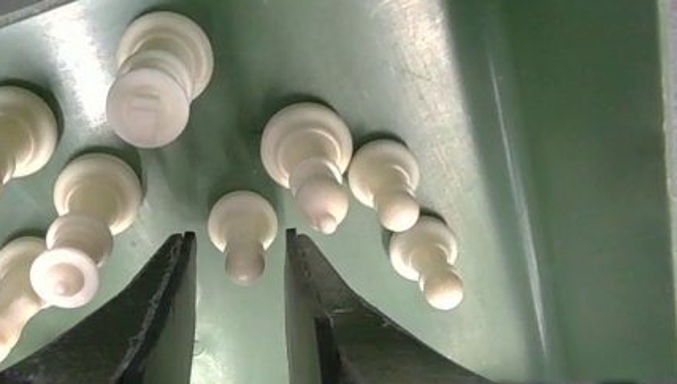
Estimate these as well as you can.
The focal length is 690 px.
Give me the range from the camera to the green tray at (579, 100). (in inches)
4.8in.

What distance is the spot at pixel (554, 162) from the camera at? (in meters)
0.144m.

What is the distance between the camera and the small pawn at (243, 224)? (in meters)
0.151m.

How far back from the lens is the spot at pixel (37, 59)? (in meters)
0.135m.

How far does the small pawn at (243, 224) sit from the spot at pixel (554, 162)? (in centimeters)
6.6cm.

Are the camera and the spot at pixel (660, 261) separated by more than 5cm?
Yes.

